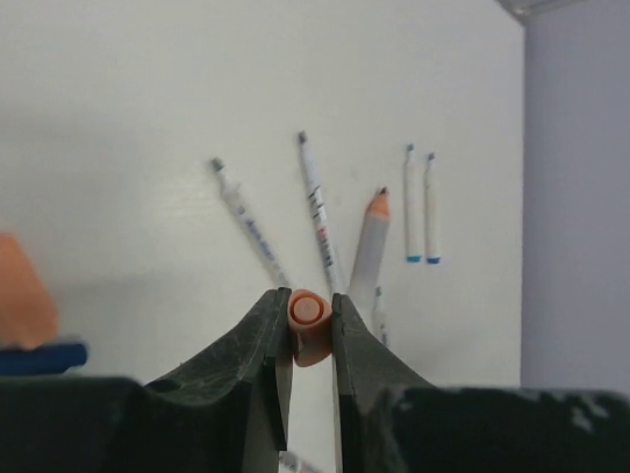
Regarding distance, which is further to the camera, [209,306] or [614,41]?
[614,41]

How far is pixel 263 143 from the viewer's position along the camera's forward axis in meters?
0.290

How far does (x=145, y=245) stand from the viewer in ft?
0.758

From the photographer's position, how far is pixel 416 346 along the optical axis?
17.66 inches

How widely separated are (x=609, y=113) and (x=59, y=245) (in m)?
0.734

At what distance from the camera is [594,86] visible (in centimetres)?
66.9

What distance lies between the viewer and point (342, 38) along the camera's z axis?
349mm

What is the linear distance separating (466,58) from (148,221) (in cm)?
43.9

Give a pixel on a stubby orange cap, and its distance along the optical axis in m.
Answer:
[4, 287], 0.170 m

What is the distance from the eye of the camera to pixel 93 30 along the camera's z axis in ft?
0.690

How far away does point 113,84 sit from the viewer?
218 millimetres

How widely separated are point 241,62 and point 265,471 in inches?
9.62

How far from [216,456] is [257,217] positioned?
236mm

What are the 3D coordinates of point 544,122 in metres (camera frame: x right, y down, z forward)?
(0.367, -0.182, 0.719)

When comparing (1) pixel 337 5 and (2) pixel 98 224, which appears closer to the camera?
(2) pixel 98 224

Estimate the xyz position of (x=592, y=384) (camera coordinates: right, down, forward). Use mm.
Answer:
(437, 232, 692)

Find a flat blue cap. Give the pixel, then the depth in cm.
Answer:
(27, 357), 18.2 cm

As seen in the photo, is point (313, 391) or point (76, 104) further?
point (313, 391)

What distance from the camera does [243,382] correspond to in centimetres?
7.4
